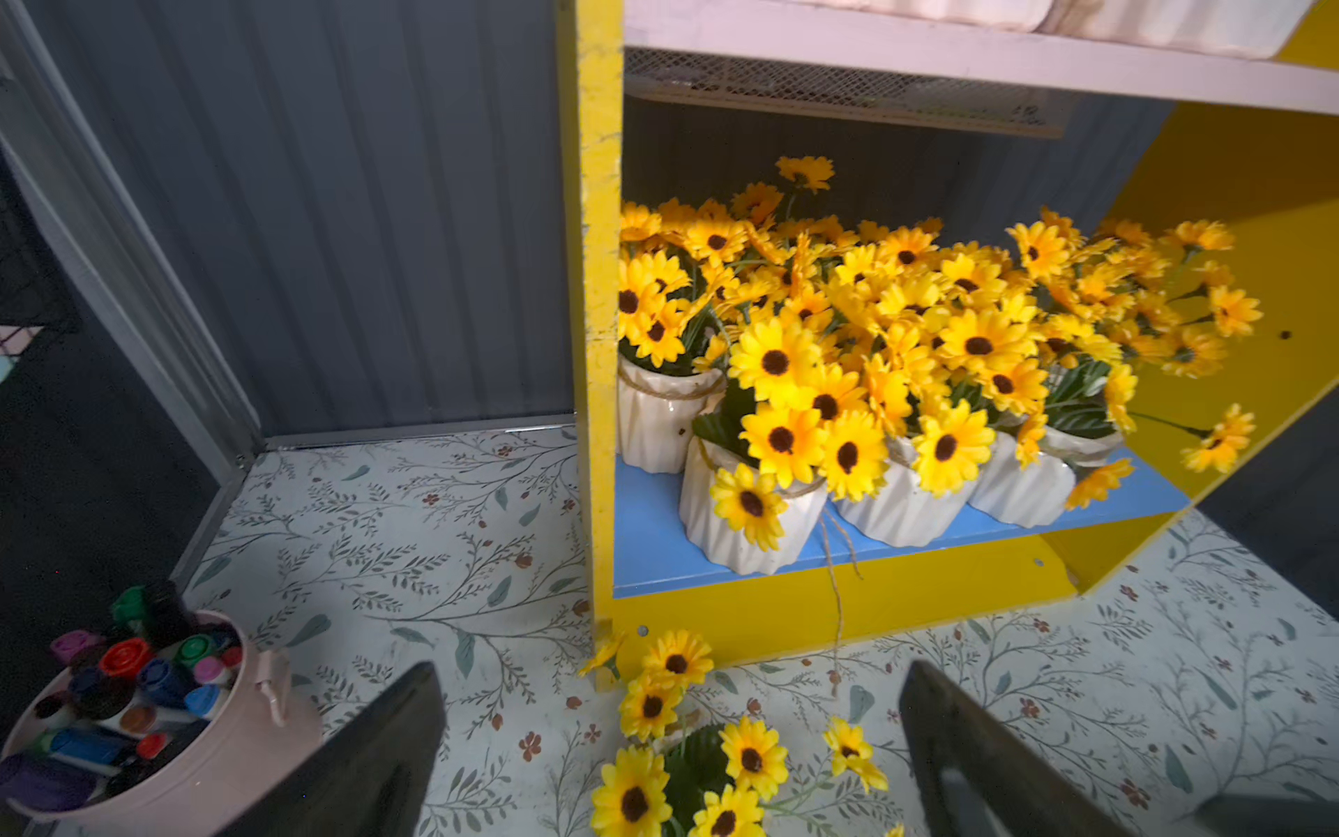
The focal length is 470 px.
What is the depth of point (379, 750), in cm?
7.6
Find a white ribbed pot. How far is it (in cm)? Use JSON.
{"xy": [722, 545], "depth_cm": 28.7}
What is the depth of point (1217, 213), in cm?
36.4
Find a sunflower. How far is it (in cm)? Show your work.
Pixel: (750, 745)
Endpoints: (726, 773), (781, 746)
Size in pixels = √((781 − 726)² + (773 − 746)²) = 61 px
Real size ≈ 3.3 cm
Distance from the camera = focal length × real size ÷ size in pixels = 470 × 3.3 ÷ 61 = 25.4 cm
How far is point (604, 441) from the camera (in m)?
0.208
